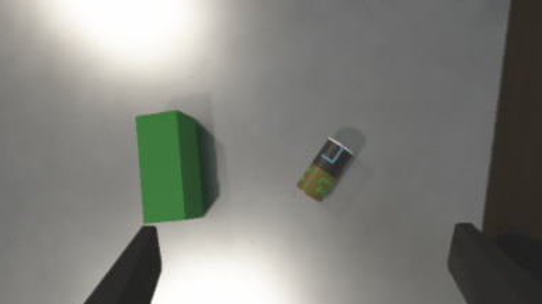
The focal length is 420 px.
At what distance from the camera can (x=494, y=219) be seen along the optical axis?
40.07 inches

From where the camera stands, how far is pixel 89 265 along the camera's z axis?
408mm

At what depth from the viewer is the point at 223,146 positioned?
0.391m

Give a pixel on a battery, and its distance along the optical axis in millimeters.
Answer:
(325, 170), 343 millimeters

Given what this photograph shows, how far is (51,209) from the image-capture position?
423 millimetres

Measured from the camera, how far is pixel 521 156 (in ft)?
3.348

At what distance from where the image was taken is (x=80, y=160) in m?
0.421

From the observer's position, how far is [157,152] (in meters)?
0.359

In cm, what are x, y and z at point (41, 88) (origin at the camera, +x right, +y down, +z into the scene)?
(-24.0, -6.5, 43.9)

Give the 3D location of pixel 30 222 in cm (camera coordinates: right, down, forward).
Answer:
(-24.9, 7.3, 42.7)

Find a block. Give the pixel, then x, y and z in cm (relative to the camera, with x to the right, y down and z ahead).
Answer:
(169, 167), at (-8.7, 1.4, 35.5)

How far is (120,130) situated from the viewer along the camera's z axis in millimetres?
415
